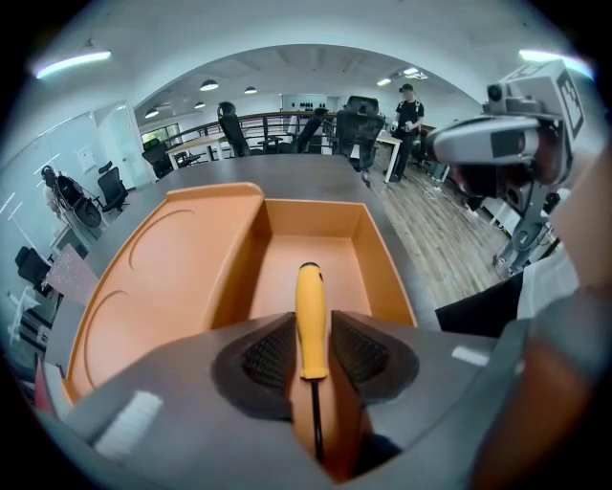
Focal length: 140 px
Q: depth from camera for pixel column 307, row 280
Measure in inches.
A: 4.8 inches
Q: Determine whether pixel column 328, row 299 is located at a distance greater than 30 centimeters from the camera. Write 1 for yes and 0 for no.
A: 0
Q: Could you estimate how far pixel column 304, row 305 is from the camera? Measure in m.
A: 0.115 meters
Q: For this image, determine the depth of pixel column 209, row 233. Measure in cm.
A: 10.6 centimeters
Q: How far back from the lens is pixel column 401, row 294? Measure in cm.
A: 9.0 centimeters
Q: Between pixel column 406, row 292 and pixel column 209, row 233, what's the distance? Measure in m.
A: 0.212 meters
